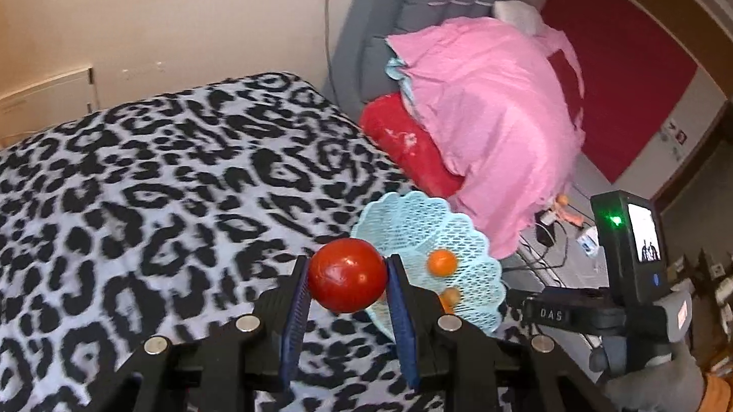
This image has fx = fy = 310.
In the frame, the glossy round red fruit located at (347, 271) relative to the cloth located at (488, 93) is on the left.
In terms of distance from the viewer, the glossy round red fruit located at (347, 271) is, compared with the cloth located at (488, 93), closer.
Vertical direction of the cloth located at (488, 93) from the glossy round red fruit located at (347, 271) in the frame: up
